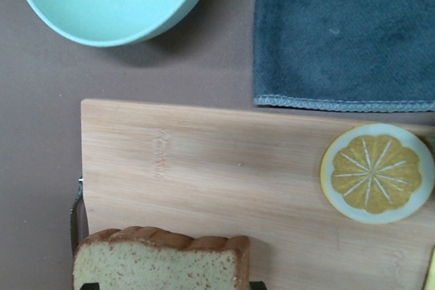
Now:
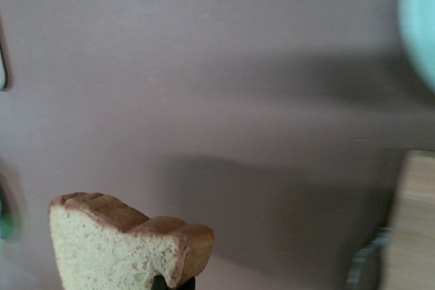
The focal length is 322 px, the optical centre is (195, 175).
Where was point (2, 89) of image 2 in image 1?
out of view
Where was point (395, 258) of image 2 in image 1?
[88, 204]
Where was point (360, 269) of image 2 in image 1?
[75, 225]
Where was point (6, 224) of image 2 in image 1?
out of view
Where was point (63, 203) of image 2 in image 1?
moved
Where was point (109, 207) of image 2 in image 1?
moved
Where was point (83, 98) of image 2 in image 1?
out of view
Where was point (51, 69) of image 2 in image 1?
out of view
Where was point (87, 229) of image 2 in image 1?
moved
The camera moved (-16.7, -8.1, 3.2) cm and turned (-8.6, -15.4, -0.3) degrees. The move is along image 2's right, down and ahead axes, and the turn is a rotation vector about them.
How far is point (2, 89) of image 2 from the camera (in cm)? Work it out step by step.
In image 1: out of view, so can't triangulate
Estimated depth ≈ 52.2 cm
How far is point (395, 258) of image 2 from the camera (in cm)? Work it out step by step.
In image 1: (88, 204)
Lens distortion: small
With the camera's turn undone = (88, 204) rotated by (8.6, 15.4, 0.3) degrees = (178, 155)
Shift in x = 178 - 395 = -217 px
Pixels from centre = 178 - 195 = -17 px
Depth = (focal length * move right - pixels from centre * move ahead) / shift = (322 * (-16.7) - (-17) * 3.2) / (-217) = (-5377.4 - (-54.4)) / (-217) = -5323 / (-217) = 24.5 cm
